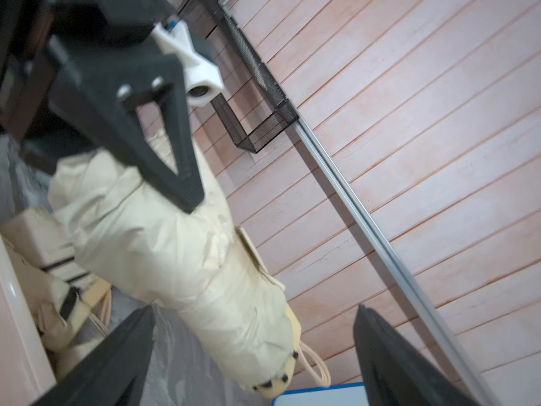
Q1. what's the side-to-side gap from the fingers to the umbrella seen at (x=176, y=253)
A1. Left 4.0 cm

Q2. Is the umbrella seen at (x=176, y=253) still farther away than 2 cm along the line the tool tip is pointing? (Y/N)
A2. Y

